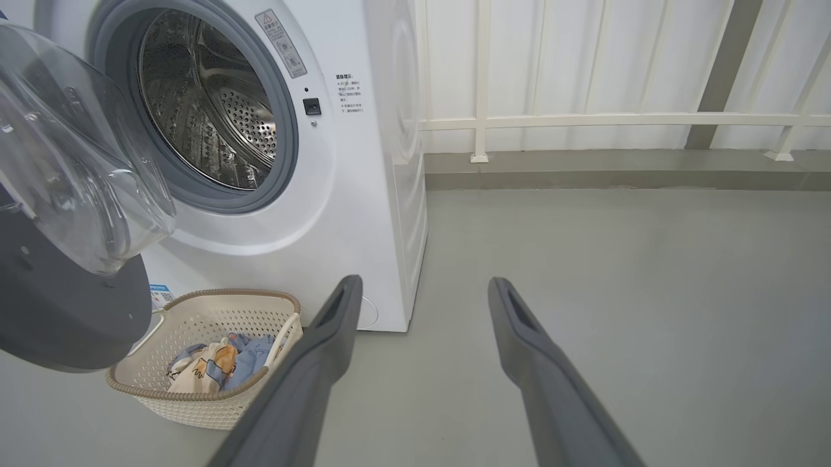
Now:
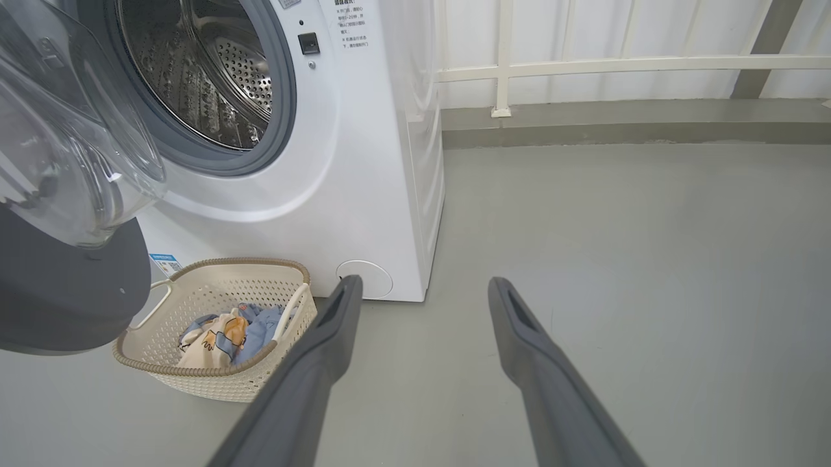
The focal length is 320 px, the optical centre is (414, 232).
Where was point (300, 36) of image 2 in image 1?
[304, 100]
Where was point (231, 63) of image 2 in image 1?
[233, 110]
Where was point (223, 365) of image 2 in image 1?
[213, 391]
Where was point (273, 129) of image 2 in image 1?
[275, 174]
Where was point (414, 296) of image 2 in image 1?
[398, 326]
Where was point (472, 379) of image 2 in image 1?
[450, 405]
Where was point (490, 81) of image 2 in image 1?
[469, 131]
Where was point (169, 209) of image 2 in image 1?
[168, 242]
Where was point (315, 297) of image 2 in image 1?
[304, 327]
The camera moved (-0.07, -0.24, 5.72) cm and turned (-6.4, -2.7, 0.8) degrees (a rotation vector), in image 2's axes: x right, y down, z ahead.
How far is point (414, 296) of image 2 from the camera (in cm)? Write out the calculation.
Match in image 1: (398, 326)
Lens distortion: small
With the camera's turn undone = (398, 326) rotated by (6.4, 2.7, -0.8) degrees = (414, 288)
Shift in y = 288 - 296 = -8 px, too small to triangulate
Depth ≈ 58.4 cm
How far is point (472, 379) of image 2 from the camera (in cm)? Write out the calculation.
Match in image 1: (450, 405)
Lens distortion: small
With the camera's turn undone = (450, 405) rotated by (6.4, 2.7, -0.8) degrees = (465, 362)
Shift in y = 362 - 379 = -17 px
Pixels from centre = 362 - 232 = 130 px
Depth = (focal length * move down - pixels from centre * move ahead) / shift = (320 * (-0.24) - 130 * 5.72) / (-17) = (-76.8 - 743.6) / (-17) = -820.4 / (-17) = 48.3 cm
